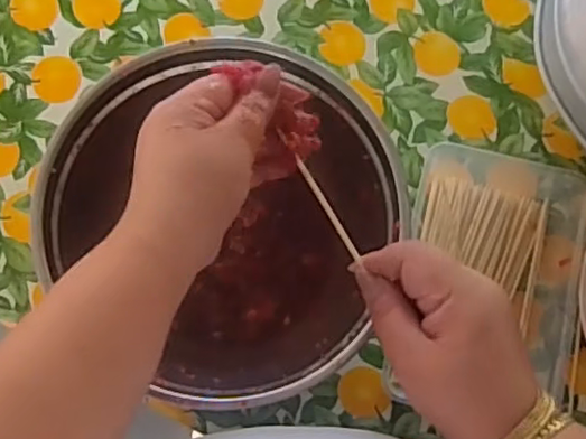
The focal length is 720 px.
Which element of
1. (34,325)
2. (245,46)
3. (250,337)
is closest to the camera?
(34,325)

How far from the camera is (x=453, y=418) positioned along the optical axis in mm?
386

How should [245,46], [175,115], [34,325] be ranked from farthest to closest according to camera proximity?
[245,46] → [175,115] → [34,325]

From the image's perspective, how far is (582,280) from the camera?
67.2cm

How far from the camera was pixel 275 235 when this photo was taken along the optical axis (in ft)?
2.127

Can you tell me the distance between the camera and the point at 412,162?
69.8 cm

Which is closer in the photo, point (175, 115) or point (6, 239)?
point (175, 115)

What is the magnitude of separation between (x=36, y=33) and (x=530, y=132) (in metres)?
0.500

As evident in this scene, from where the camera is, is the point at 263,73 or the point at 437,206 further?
the point at 437,206

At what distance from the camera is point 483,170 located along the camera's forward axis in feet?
2.291

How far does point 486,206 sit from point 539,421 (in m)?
0.329

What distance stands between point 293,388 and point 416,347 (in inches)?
5.86

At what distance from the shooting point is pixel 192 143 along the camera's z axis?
38.3cm

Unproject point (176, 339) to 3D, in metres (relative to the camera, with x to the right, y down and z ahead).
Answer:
(-0.102, 0.106, 0.626)

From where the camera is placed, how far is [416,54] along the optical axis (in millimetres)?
723

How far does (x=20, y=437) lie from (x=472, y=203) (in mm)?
476

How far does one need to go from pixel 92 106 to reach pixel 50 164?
0.181ft

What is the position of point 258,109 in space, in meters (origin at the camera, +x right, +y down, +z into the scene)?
(-0.020, -0.063, 0.412)

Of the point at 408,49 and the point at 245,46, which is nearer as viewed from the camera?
the point at 245,46

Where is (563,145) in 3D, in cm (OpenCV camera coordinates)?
(26.4, -7.3, 70.9)

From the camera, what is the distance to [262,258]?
0.643 metres

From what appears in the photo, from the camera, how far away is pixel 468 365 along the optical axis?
38.2 cm

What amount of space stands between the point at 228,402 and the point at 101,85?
0.840 feet
